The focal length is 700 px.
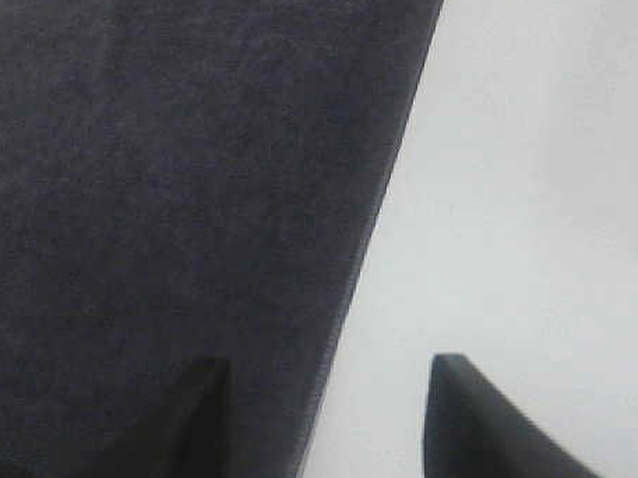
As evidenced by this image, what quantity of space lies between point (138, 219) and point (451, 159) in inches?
7.57

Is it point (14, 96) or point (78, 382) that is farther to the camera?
point (14, 96)

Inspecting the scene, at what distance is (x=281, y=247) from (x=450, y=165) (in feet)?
0.393

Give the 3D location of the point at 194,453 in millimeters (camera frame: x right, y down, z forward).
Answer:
(-16, 28, 91)

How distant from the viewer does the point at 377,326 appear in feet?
1.223

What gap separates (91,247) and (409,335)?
0.183 meters

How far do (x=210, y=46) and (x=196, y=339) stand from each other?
215 mm

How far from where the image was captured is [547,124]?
45.0 centimetres

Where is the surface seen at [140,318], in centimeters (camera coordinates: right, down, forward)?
(-9.4, 4.2, 37.1)

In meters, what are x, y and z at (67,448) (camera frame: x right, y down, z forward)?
(-0.120, 0.100, 0.339)

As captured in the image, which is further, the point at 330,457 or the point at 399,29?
the point at 399,29

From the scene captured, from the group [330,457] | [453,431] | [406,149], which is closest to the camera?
[453,431]

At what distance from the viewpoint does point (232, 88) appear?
0.456 meters

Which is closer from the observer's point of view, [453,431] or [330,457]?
[453,431]

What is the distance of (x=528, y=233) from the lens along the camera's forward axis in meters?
0.406

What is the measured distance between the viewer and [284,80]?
1.514 feet

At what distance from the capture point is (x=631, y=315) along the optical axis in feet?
1.249

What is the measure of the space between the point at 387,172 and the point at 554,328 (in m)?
0.132

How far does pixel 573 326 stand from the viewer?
376mm

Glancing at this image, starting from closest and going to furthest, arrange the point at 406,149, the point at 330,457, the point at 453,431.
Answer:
the point at 453,431 → the point at 330,457 → the point at 406,149

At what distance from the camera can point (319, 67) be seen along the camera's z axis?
1.537 feet

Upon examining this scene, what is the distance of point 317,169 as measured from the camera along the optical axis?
0.424 meters

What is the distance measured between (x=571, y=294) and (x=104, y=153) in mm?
285
